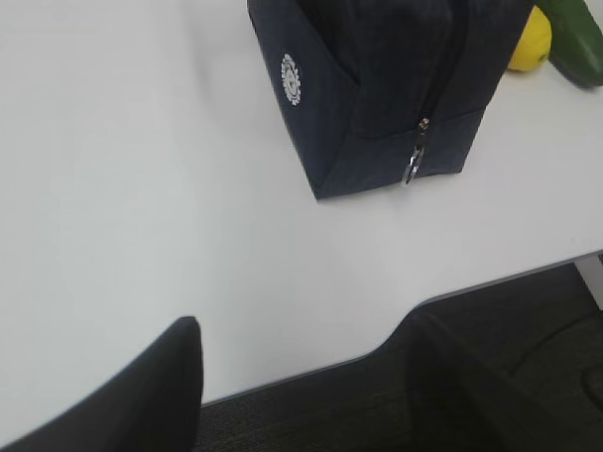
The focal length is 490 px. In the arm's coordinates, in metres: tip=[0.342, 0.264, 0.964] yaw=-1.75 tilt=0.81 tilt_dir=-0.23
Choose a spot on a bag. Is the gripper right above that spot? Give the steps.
Bag: pixel (385, 83)
Where the gripper would land: (271, 440)
Gap right in the picture ~ 0.047 m
Gap up in the picture ~ 0.149 m
Picture right, in the arm's axes = (cos(yaw), sin(yaw)) = (cos(-1.75), sin(-1.75)) = (-0.178, -0.984)
Picture up, in the arm's axes = (-sin(yaw), cos(yaw)) = (0.984, -0.178)
Move = gap right * picture right + gap up * picture up = 0.047 * (-0.178, -0.984) + 0.149 * (0.984, -0.178) = (0.138, -0.073) m
Goal = tip + move = (0.342, 0.264) + (0.138, -0.073) = (0.480, 0.191) m
Length of the move = sqrt(0.138**2 + (-0.073)**2) = 0.156 m
Lined up (within 0.02 m)? 0.156 >= 0.02, so no
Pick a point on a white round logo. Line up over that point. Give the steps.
White round logo: pixel (290, 74)
Where the gripper would land: (271, 440)
Gap right in the picture ~ 0.000 m
Gap up in the picture ~ 0.209 m
Picture right, in the arm's axes = (cos(yaw), sin(yaw)) = (cos(-1.75), sin(-1.75)) = (-0.178, -0.984)
Picture up, in the arm's axes = (-sin(yaw), cos(yaw)) = (0.984, -0.178)
Move = gap right * picture right + gap up * picture up = 0.000 * (-0.178, -0.984) + 0.209 * (0.984, -0.178) = (0.206, -0.037) m
Goal = tip + move = (0.342, 0.264) + (0.206, -0.037) = (0.548, 0.227) m
Length of the move = sqrt(0.206**2 + (-0.037)**2) = 0.209 m
Lined up before moving (within 0.02 m)? 0.209 >= 0.02, so no
